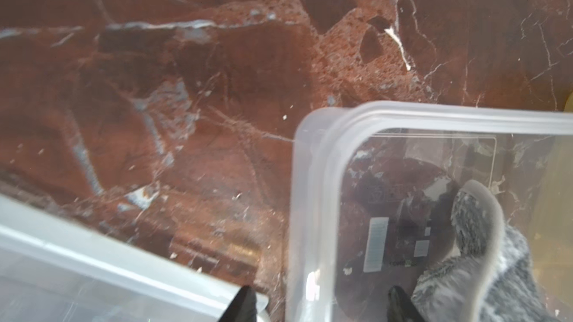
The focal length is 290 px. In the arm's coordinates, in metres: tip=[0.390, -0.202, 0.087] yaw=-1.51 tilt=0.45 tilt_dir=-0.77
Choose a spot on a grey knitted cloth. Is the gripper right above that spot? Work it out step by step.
Grey knitted cloth: at (480, 289)
Spot straight below the gripper: (280, 211)
Gap right in the picture ≈ 0.077 m
Gap up in the picture ≈ -0.020 m
Picture right, in the arm's axes = (cos(yaw), sin(yaw)) = (cos(-1.51), sin(-1.51)) = (0.061, -0.998)
Picture up, in the arm's axes = (-sin(yaw), cos(yaw)) = (0.998, 0.061)
Move = gap right × picture right + gap up × picture up = 0.077 × (0.061, -0.998) + (-0.020) × (0.998, 0.061) = (-0.015, -0.078) m
Target = tip + move = (0.390, -0.202) + (-0.015, -0.078) = (0.375, -0.280) m
Length of the move = √((-0.015)² + (-0.078)²) = 0.079 m
Lined up (within 0.02 m)? 0.079 ≥ 0.02, so no
